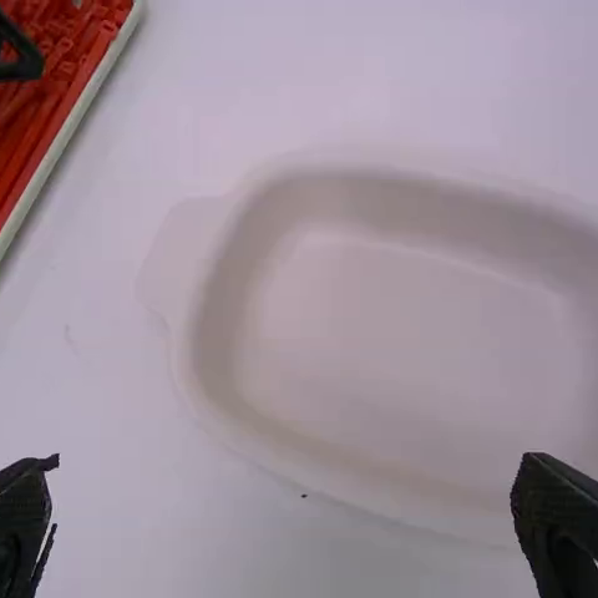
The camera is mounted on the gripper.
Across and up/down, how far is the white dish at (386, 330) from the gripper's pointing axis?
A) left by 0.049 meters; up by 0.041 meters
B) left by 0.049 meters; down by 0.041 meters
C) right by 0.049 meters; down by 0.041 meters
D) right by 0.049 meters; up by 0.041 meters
C)
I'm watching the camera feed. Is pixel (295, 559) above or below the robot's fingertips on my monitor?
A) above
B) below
B)
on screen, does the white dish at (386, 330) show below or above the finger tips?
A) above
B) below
A)
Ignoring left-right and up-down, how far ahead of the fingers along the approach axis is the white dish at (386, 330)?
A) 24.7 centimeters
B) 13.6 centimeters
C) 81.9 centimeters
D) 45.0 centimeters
B)
